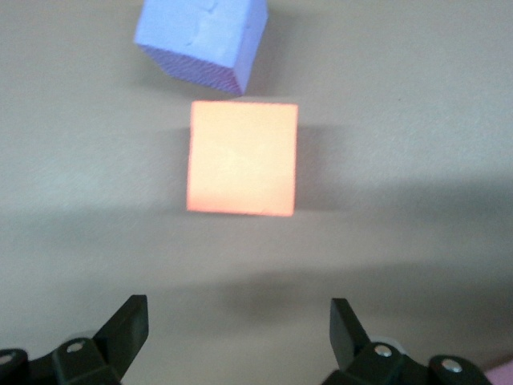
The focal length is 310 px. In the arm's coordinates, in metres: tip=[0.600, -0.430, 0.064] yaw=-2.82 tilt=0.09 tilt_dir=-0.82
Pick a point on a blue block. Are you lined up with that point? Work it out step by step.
Blue block: pixel (203, 42)
Going straight down, the gripper lands at: (249, 278)
Offset right in the picture ≈ -0.017 m
Offset up in the picture ≈ 0.148 m
Picture right, in the arm's axes = (cos(yaw), sin(yaw)) = (cos(-2.82), sin(-2.82)) = (-0.949, -0.316)
Picture up, in the arm's axes = (-sin(yaw), cos(yaw)) = (0.316, -0.949)
Move = offset right · picture right + offset up · picture up = -0.017 · (-0.949, -0.316) + 0.148 · (0.316, -0.949) = (0.063, -0.135) m
Goal = tip + move = (0.600, -0.430) + (0.063, -0.135) = (0.663, -0.565) m
Length of the move = √(0.063² + (-0.135)²) = 0.149 m
Lined up (within 0.02 m)? 0.149 ≥ 0.02, so no
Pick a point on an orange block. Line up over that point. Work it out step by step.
Orange block: pixel (243, 142)
Going straight down, the gripper lands at: (249, 278)
Offset right in the picture ≈ 0.004 m
Offset up in the picture ≈ 0.091 m
Picture right, in the arm's axes = (cos(yaw), sin(yaw)) = (cos(-2.82), sin(-2.82)) = (-0.949, -0.316)
Picture up, in the arm's axes = (-sin(yaw), cos(yaw)) = (0.316, -0.949)
Move = offset right · picture right + offset up · picture up = 0.004 · (-0.949, -0.316) + 0.091 · (0.316, -0.949) = (0.025, -0.088) m
Goal = tip + move = (0.600, -0.430) + (0.025, -0.088) = (0.625, -0.518) m
Length of the move = √(0.025² + (-0.088)²) = 0.091 m
Lined up before the move (within 0.02 m)? 0.091 ≥ 0.02, so no
